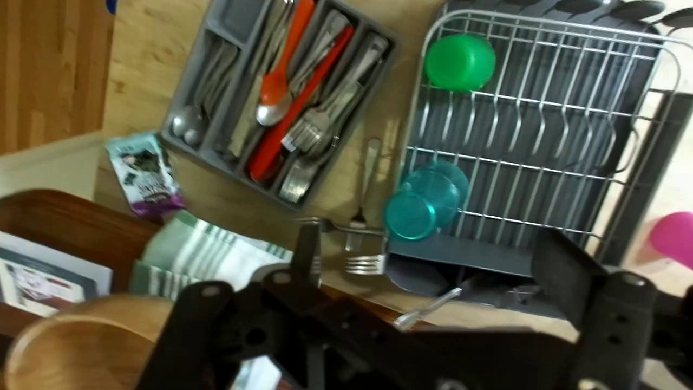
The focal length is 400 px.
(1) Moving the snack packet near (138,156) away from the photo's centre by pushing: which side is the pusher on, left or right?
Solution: right
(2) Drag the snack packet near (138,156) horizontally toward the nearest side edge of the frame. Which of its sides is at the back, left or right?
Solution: right
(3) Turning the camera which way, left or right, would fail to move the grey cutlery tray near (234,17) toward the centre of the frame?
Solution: right
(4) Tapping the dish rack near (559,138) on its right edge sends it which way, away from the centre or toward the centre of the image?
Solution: toward the centre
